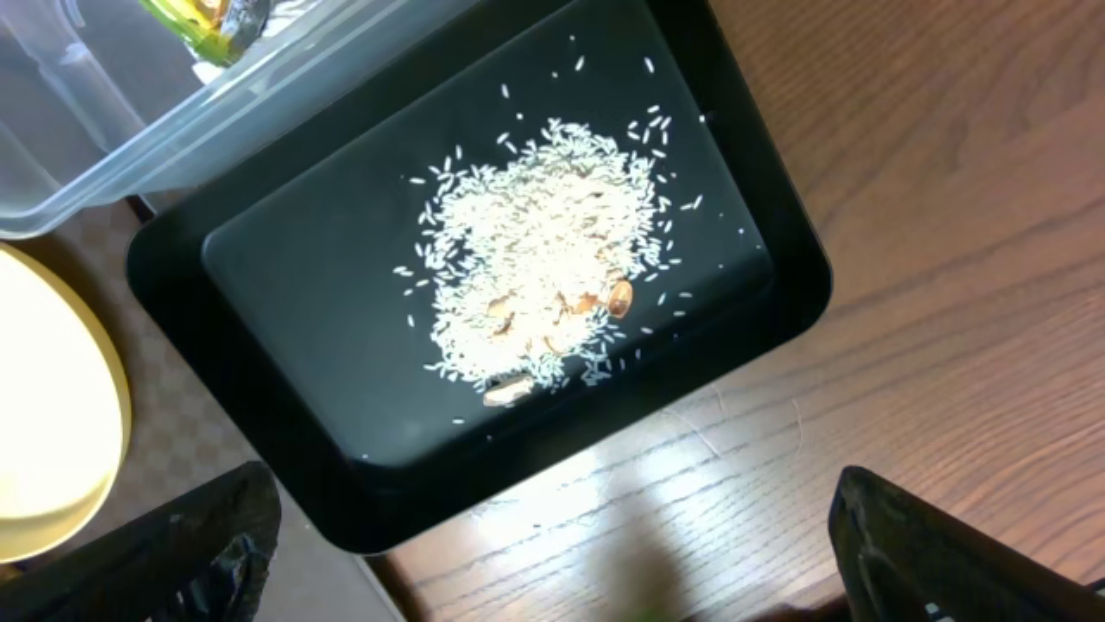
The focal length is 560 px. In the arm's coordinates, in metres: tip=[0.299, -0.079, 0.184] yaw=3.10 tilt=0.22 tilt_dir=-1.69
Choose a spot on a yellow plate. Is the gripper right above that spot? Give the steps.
Yellow plate: at (63, 379)
Going straight down, the gripper lands at: (542, 299)
Offset right in the image ≈ -0.253 m
Offset up in the image ≈ -0.045 m
Image right, in the arm's axes = (cos(yaw), sin(yaw)) = (cos(3.10), sin(3.10)) = (-0.999, 0.042)
Image up, in the arm's axes = (-sin(yaw), cos(yaw)) = (-0.042, -0.999)
Move = offset right × image right + offset up × image up = -0.253 × (-0.999, 0.042) + (-0.045) × (-0.042, -0.999) = (0.255, 0.034) m
New position = tip + move = (0.299, -0.079) + (0.255, 0.034) = (0.554, -0.045) m
Length of the move = √(0.255² + 0.034²) = 0.257 m
Lined up (within 0.02 m)? 0.257 ≥ 0.02, so no
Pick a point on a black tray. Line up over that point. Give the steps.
Black tray: at (266, 285)
Going straight down, the gripper lands at: (542, 299)
Offset right in the image ≈ -0.139 m
Offset up in the image ≈ 0.006 m
Image right, in the arm's axes = (cos(yaw), sin(yaw)) = (cos(3.10), sin(3.10)) = (-0.999, 0.042)
Image up, in the arm's axes = (-sin(yaw), cos(yaw)) = (-0.042, -0.999)
Move = offset right × image right + offset up × image up = -0.139 × (-0.999, 0.042) + 0.006 × (-0.042, -0.999) = (0.139, -0.012) m
New position = tip + move = (0.299, -0.079) + (0.139, -0.012) = (0.438, -0.091) m
Length of the move = √(0.139² + (-0.012)²) = 0.140 m
Lined up before moving (within 0.02 m)? 0.140 ≥ 0.02, so no
